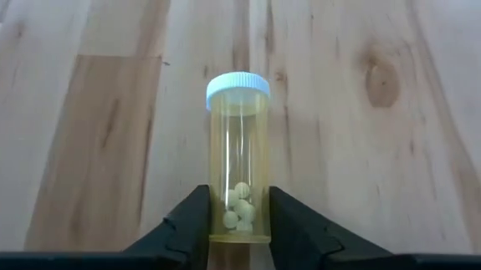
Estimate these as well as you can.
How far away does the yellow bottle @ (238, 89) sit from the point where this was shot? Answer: Its depth is about 10.0cm.
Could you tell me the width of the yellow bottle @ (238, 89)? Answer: It's about 2.3cm across.
